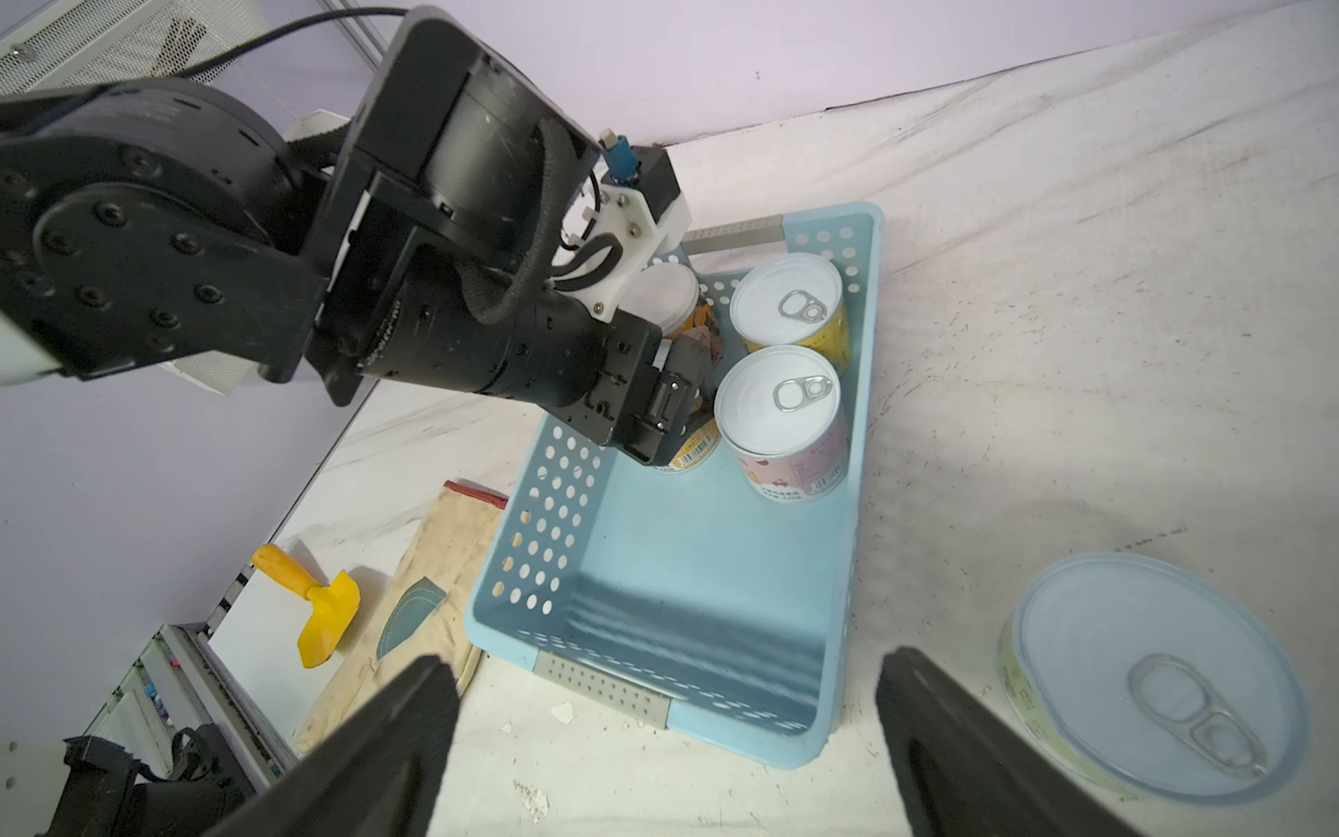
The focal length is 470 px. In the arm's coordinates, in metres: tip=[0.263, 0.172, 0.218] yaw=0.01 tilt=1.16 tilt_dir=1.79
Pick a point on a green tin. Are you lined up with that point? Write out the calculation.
Green tin: at (1152, 682)
Where the gripper would land if lowered straight down: (795, 733)
Error right in the picture ~ 0.121 m
Error up in the picture ~ 0.013 m
Picture right, in the arm's axes = (cos(yaw), sin(yaw)) = (cos(0.01), sin(0.01)) = (1.000, 0.010)
Picture up, in the arm's axes = (-sin(yaw), cos(yaw)) = (-0.010, 1.000)
Move = error right * picture right + error up * picture up = 0.121 * (1.000, 0.010) + 0.013 * (-0.010, 1.000) = (0.121, 0.014) m
New position = tip + move = (0.263, 0.172) + (0.121, 0.014) = (0.384, 0.186) m
Length of the move = sqrt(0.121**2 + 0.014**2) = 0.122 m
Lined up (within 0.02 m)? 0.122 >= 0.02, so no
